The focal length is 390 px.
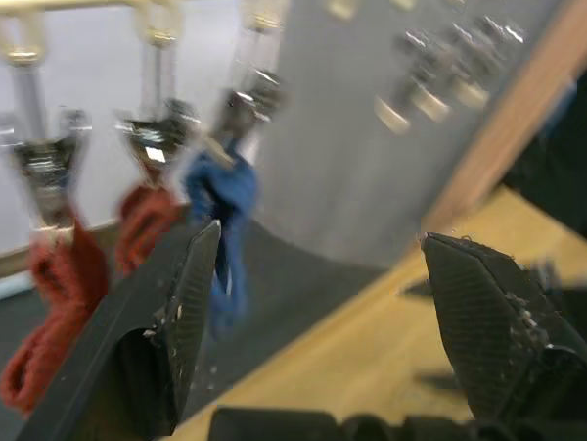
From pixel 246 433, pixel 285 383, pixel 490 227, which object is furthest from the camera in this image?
pixel 490 227

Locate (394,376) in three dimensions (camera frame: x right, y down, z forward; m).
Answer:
(0.080, 0.124, 0.304)

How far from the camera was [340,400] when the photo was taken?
282 millimetres

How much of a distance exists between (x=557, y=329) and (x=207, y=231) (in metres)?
0.073

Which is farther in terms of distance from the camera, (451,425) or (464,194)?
(464,194)

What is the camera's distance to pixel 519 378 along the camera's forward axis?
0.067 m

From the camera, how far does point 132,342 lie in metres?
0.062

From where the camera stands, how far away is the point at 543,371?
0.211 feet

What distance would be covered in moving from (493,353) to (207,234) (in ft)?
0.217

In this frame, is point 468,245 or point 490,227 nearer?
point 468,245

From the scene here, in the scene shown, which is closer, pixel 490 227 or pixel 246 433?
pixel 246 433

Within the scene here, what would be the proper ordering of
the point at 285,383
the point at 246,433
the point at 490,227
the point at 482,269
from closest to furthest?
1. the point at 246,433
2. the point at 482,269
3. the point at 285,383
4. the point at 490,227

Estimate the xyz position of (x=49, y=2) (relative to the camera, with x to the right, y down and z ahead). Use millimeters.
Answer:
(-110, -98, 168)

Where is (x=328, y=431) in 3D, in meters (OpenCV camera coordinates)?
(0.005, 0.028, 0.052)

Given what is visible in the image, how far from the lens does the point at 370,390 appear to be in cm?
29.2

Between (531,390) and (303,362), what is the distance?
0.247m

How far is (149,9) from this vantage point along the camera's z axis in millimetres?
206

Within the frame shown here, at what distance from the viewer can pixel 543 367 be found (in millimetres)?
64

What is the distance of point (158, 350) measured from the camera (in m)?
0.064

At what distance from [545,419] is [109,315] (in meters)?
0.078

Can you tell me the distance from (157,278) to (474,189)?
21.21 inches

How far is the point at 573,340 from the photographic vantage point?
64 mm
